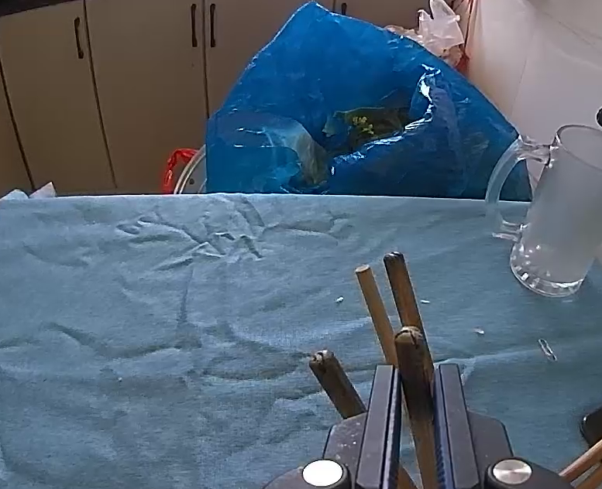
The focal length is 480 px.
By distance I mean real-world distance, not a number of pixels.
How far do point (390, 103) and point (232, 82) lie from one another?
77.5cm

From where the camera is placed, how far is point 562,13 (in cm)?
65.3

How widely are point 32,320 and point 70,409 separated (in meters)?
0.104

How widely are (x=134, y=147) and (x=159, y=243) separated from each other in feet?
3.861

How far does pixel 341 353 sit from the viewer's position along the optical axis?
366 millimetres

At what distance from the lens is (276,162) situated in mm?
697

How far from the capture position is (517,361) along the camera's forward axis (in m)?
0.354

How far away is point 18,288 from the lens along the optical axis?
40.9 centimetres

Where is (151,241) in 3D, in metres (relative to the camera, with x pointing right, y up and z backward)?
(-0.150, 0.004, -0.458)

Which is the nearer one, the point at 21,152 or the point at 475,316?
the point at 475,316

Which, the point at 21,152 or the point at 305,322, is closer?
the point at 305,322

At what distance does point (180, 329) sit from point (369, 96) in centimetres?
50.3

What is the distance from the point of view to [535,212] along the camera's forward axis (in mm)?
388

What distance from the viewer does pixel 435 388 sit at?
10.3cm

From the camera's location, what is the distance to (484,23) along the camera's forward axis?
984mm

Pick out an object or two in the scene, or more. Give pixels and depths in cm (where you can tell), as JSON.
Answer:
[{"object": "blue bag", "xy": [360, 126], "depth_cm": 75.3}, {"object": "dark-tipped chopstick", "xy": [414, 358], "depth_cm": 11.0}, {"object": "blue cloth", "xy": [128, 358], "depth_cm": 36.0}, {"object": "glass mug", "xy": [569, 211]}]

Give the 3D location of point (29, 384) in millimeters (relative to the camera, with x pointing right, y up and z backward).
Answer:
(-232, -109, -337)

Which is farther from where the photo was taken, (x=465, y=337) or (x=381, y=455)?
(x=465, y=337)
